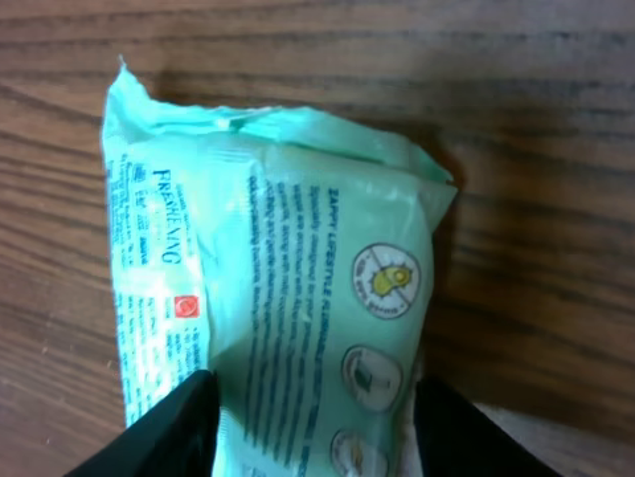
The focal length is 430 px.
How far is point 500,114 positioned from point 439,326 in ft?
0.155

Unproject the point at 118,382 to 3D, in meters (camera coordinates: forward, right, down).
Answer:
(0.137, -0.063, 0.046)

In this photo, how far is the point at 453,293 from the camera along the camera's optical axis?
0.095 meters

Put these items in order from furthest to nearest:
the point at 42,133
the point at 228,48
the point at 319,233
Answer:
the point at 42,133
the point at 228,48
the point at 319,233

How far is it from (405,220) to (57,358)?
0.131 m

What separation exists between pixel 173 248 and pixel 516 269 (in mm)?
71

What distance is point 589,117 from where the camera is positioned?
0.260 feet

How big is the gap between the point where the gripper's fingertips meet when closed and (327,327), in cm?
2.3

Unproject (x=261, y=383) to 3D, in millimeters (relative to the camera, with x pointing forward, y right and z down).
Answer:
(86, -11, 29)

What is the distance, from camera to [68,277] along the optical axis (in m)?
0.134

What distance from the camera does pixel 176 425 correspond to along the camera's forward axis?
2.75 inches

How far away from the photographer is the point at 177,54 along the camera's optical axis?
0.105 metres

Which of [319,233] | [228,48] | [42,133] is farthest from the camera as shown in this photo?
[42,133]

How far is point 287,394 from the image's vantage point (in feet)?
0.279

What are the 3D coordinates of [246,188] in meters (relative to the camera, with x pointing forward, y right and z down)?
(0.078, -0.013, -0.009)

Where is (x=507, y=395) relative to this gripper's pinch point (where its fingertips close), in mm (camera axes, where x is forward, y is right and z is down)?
(1, 42, 1)

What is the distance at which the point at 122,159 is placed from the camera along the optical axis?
0.290 feet

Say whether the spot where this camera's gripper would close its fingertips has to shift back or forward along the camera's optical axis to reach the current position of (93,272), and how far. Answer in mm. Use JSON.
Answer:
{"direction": "forward", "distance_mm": 35}

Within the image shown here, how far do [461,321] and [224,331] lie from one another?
5.2 centimetres

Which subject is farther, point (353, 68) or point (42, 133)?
point (42, 133)

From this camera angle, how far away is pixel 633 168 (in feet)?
0.259

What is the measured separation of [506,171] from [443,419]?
49 millimetres

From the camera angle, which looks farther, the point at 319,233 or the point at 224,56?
the point at 224,56

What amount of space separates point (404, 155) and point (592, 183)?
0.120 ft

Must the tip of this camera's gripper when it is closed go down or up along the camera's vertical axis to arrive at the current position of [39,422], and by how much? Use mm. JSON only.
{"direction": "down", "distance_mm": 32}

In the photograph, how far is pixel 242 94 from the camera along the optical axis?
0.101m
